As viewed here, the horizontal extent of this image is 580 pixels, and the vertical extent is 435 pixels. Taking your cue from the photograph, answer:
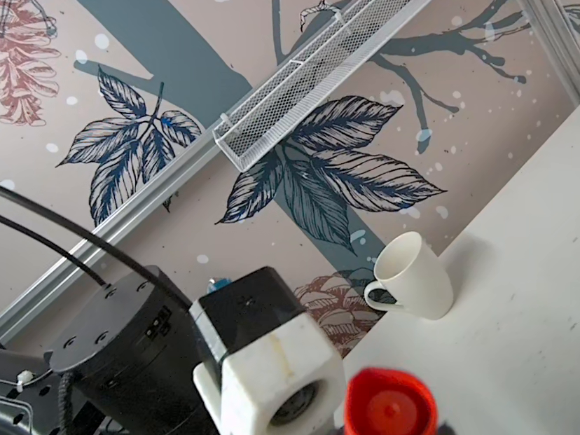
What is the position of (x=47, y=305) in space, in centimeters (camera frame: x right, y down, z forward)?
(-30.7, 10.4, 71.5)

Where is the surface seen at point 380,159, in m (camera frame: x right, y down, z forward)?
(0.155, -0.091, 0.765)

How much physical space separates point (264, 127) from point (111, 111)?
20.4 centimetres

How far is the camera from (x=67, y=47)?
66.5 cm

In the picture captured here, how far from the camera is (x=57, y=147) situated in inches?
27.28

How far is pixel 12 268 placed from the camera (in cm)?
72.1

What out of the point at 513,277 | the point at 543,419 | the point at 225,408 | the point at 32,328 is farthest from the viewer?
the point at 32,328

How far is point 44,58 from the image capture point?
0.664 m

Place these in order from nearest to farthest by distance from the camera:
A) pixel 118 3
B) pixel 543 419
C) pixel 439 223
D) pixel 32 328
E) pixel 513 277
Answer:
pixel 543 419 → pixel 513 277 → pixel 118 3 → pixel 32 328 → pixel 439 223

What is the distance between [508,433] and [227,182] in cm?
48.7

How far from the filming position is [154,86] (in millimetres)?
691

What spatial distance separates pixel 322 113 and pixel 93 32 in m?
0.317

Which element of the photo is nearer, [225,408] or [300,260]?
[225,408]

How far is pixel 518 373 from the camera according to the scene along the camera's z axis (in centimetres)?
49.0

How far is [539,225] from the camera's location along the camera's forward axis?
0.613 m

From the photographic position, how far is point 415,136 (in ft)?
2.507

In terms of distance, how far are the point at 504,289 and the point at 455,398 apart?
0.481ft

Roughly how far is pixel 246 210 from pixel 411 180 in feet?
0.901

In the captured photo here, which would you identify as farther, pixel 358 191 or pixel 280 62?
pixel 358 191

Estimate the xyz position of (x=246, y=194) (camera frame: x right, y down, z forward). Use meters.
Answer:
(-0.057, -0.035, 0.745)

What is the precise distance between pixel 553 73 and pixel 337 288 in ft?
1.752

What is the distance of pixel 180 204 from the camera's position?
2.406ft

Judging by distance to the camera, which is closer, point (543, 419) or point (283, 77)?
point (543, 419)
